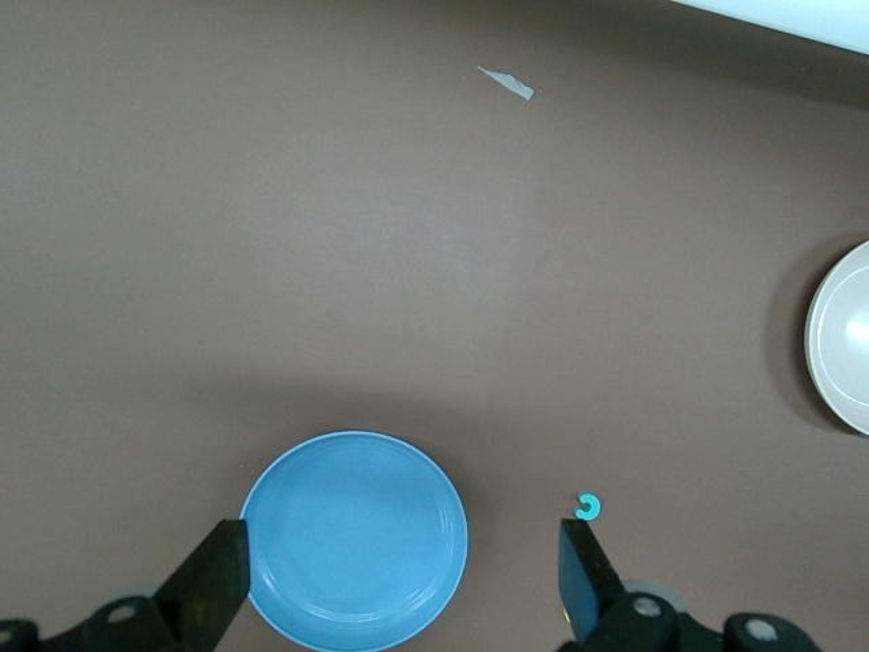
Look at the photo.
You're trying to reach the blue plate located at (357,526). Move left or right?
A) right
B) left
Answer: B)
With 0.4 m more along my pointing direction, would I still be short of the blue plate?
A) Yes
B) No
Answer: B)
